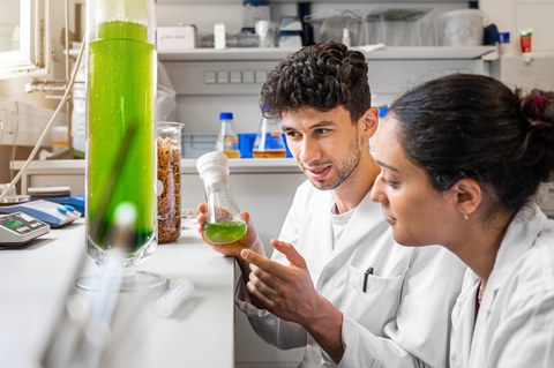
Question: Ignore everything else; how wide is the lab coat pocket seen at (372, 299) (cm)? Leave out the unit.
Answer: 13.8

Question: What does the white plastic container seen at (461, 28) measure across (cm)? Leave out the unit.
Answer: 20.0

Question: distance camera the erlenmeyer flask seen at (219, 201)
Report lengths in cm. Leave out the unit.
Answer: 132.4

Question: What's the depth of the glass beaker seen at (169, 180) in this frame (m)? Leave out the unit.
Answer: 1.478

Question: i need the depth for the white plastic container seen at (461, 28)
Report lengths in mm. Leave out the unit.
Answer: 3098

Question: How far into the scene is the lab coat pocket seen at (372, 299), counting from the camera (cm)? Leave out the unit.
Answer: 146.9

